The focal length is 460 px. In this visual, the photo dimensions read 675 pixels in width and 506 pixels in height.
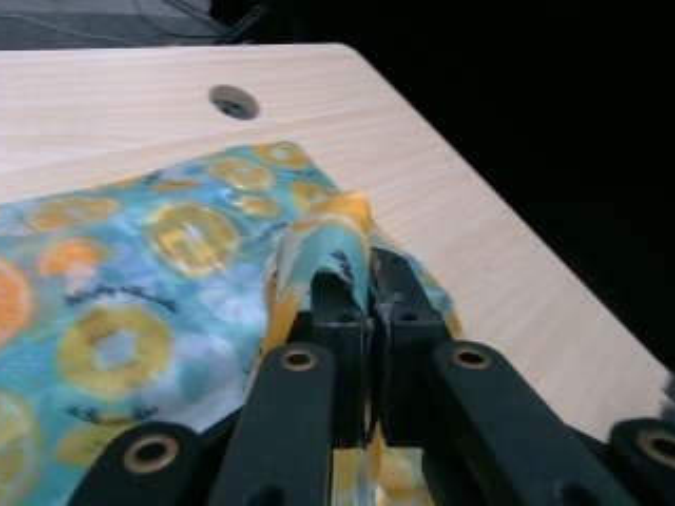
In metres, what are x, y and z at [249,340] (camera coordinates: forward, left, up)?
(0.231, 0.044, -0.044)

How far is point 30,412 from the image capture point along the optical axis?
0.172 meters

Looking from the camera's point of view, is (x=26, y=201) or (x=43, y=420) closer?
(x=43, y=420)

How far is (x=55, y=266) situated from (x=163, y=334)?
61mm

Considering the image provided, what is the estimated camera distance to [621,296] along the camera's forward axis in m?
0.905

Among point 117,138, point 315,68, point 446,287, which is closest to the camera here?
point 117,138

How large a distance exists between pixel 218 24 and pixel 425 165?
1.301 meters

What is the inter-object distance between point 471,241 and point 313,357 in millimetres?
427

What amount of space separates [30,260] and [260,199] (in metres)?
0.136

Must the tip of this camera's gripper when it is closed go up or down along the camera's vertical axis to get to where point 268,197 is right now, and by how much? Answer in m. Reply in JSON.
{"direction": "up", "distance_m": 0.045}

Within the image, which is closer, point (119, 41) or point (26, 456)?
point (26, 456)

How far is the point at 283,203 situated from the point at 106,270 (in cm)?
12.4

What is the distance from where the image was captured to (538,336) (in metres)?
0.434

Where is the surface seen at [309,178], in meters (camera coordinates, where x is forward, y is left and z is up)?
(0.347, 0.022, 0.057)

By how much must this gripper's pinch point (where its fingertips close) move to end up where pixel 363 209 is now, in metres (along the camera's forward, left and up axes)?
(0.012, -0.002, 0.019)

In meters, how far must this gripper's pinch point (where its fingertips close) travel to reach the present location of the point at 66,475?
0.144

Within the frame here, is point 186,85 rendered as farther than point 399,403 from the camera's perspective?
Yes

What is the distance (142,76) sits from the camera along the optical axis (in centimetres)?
39.1

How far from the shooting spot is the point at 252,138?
409 mm

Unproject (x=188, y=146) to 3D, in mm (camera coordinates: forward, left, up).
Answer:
(367, 121, 86)

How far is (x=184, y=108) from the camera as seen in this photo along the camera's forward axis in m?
0.392

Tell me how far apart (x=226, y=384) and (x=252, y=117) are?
11.33 inches

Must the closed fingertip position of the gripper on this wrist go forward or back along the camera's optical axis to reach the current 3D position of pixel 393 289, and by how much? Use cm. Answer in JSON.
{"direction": "back", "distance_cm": 2.1}

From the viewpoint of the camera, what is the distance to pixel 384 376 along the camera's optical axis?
0.081m

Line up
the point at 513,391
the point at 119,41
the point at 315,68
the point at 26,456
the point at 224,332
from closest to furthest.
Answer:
the point at 513,391, the point at 26,456, the point at 224,332, the point at 315,68, the point at 119,41

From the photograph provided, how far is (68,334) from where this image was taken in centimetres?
19.4

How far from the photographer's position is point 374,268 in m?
0.109
